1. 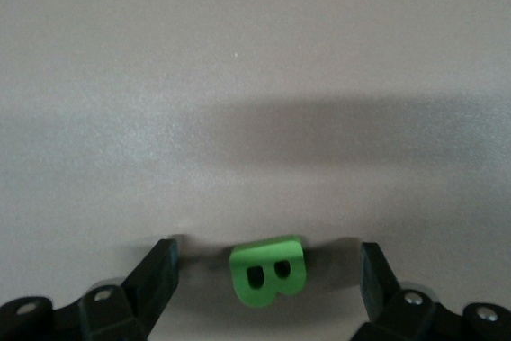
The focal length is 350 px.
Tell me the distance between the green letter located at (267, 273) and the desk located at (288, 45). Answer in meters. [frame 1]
Approximately 0.098m.
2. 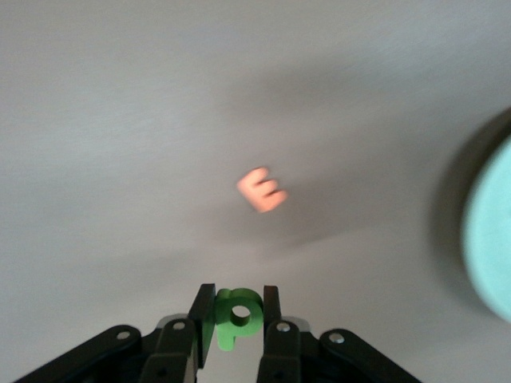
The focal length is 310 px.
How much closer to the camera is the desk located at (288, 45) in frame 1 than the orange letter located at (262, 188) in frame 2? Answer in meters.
0.079m.
